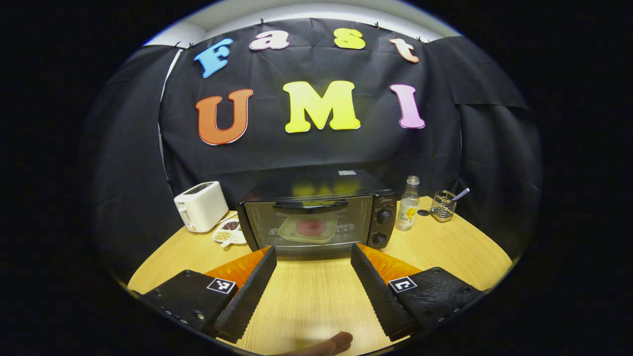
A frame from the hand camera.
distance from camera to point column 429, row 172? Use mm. ~661 mm
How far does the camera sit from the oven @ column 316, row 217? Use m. ~0.306 m
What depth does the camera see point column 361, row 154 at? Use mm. ~665 mm
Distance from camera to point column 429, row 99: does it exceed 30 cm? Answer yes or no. yes
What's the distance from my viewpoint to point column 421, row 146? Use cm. ~63.7 cm
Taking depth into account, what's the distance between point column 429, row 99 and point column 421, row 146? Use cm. ~31.2 cm
